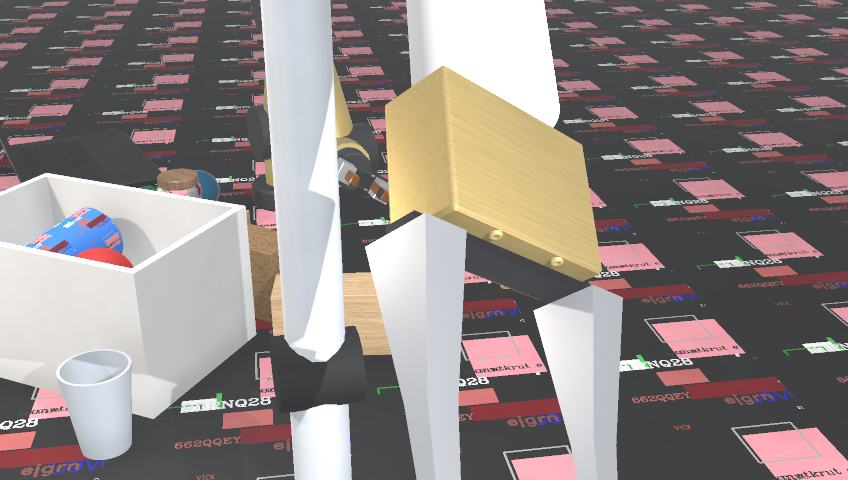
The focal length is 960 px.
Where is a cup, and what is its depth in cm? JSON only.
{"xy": [99, 402], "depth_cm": 91.7}
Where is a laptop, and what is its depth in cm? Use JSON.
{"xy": [84, 159], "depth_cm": 177.1}
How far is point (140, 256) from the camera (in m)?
1.201
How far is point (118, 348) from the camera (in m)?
0.997
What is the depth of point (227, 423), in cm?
100.8
